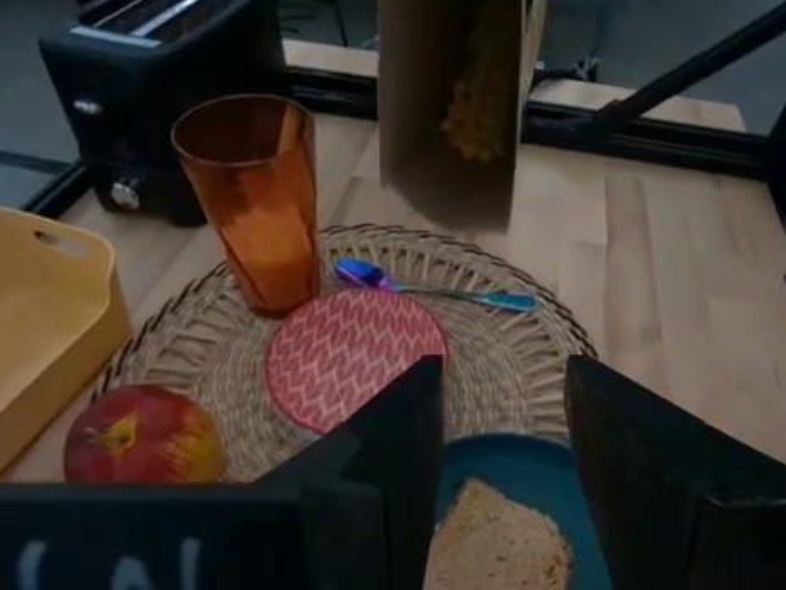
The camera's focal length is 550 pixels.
how much up/down does the arm need to go, in the tool frame, to face the cup near column 244, row 134 straight on
Use cm.
Answer:
up 2.6 cm
Which way, and how far, should the hand shift sideways to be centered on the spoon near column 356, row 270? Use cm.
Answer:
left 10.4 cm
How far are the pincers' tips from the placemat near column 195, row 350? Use cm.
Answer:
approx. 38.9 cm
